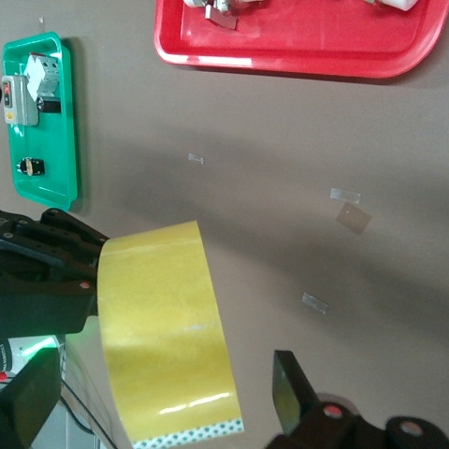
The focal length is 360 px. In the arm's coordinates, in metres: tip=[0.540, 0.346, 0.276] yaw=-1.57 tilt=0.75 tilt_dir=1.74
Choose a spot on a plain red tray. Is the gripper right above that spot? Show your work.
Plain red tray: pixel (342, 37)
Going straight down, the gripper lands at: (178, 352)
Gap right in the image ≈ -0.040 m (as if seen from straight overhead; perspective puts the point's pixel right of the landing spot)
Gap up in the image ≈ 0.190 m
Image right, in the arm's axes = (cos(yaw), sin(yaw)) = (cos(-1.57), sin(-1.57)) = (0.001, -1.000)
Image up, in the arm's axes = (-sin(yaw), cos(yaw)) = (1.000, 0.001)
Move = gap right · image right + gap up · image up = -0.040 · (0.001, -1.000) + 0.190 · (1.000, 0.001) = (0.190, 0.040) m
Target = tip + move = (0.540, 0.346) + (0.190, 0.040) = (0.730, 0.386) m
Length of the move = √(0.190² + 0.040²) = 0.194 m
Lined up (within 0.02 m)? 0.194 ≥ 0.02, so no
